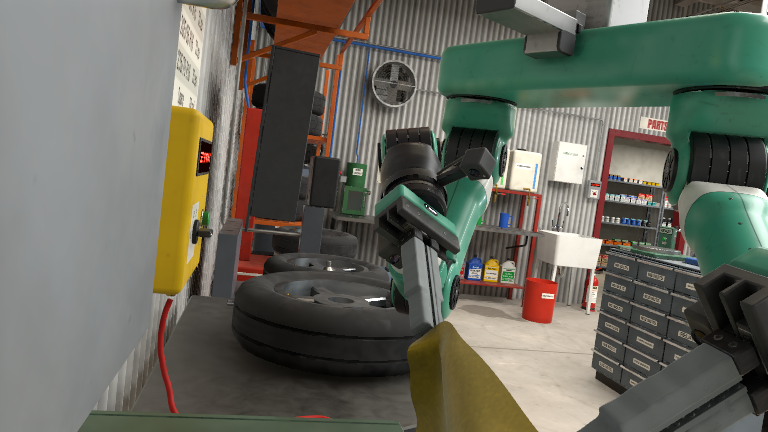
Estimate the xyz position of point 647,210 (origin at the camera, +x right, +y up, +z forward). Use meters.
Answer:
(5.022, 0.105, 10.968)

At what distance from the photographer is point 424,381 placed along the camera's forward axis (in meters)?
0.464

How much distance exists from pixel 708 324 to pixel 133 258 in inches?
12.50

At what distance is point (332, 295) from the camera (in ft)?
5.068

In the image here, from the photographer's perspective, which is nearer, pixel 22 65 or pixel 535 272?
pixel 22 65

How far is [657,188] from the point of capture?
430.41 inches

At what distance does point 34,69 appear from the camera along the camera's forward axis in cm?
16.8

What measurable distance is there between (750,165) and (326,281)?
1.168 meters

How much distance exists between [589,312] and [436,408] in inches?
255.27

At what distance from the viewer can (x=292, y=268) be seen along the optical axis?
2.266 m

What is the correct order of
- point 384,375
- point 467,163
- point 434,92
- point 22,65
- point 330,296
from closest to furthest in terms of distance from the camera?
point 22,65 → point 467,163 → point 384,375 → point 330,296 → point 434,92

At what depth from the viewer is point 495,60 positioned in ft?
2.905

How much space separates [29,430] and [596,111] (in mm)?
7338

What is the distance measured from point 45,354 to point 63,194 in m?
0.057

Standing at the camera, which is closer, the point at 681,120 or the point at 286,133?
the point at 681,120

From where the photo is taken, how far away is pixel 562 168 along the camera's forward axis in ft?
21.926

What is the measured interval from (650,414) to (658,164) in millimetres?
11919

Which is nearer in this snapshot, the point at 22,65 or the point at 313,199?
the point at 22,65

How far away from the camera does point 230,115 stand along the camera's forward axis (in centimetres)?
343.6

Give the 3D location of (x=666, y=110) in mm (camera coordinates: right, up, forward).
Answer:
(3483, 1301, 7094)

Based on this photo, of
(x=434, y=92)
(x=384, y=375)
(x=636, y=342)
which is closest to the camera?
(x=384, y=375)

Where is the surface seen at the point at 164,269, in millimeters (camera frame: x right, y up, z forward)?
(-324, -79, 849)

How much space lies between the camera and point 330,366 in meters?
1.241
